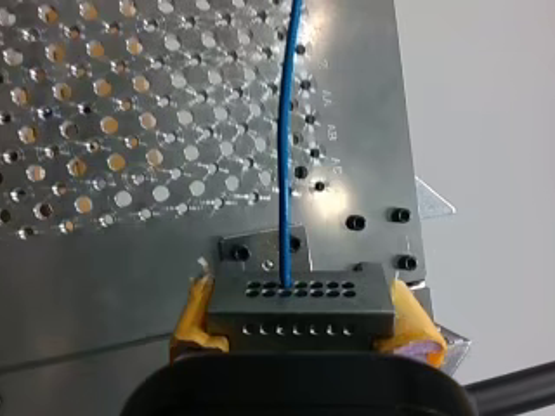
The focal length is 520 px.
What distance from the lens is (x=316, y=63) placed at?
1.003ft

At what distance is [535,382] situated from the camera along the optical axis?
38.3 cm

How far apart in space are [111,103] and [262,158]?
0.086 metres

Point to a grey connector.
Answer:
[297, 300]

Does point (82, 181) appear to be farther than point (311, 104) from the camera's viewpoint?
No

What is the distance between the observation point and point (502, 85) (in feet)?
1.225

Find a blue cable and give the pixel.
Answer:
(287, 130)

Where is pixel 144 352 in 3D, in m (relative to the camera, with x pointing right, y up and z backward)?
(-0.073, -0.080, -0.290)

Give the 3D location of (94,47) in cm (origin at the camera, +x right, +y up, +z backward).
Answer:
(-9.6, 8.4, -28.0)

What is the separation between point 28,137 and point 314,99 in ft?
0.510

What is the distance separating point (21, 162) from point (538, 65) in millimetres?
345

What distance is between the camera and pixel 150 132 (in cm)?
28.7

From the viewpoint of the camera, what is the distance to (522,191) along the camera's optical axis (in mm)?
379

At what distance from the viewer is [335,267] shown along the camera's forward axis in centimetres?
31.2

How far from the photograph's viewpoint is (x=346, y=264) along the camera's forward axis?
1.028 ft

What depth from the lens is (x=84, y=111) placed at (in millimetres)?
281

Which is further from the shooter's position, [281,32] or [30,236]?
[281,32]

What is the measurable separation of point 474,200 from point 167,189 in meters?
0.219
